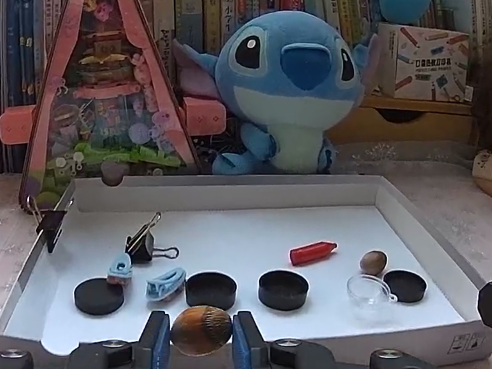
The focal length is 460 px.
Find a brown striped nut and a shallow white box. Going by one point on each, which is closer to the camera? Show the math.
Brown striped nut: pixel (200, 329), depth ≈ 14.7 cm
Shallow white box: pixel (423, 224), depth ≈ 35.5 cm
Comparison: 14.7 < 35.5
Closer to the camera: brown striped nut
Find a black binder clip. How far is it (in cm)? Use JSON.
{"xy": [144, 246], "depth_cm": 34.5}
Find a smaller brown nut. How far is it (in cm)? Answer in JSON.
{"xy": [374, 262], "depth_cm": 33.3}
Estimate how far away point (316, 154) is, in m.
0.45
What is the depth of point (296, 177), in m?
0.43
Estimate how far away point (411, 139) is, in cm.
55.4
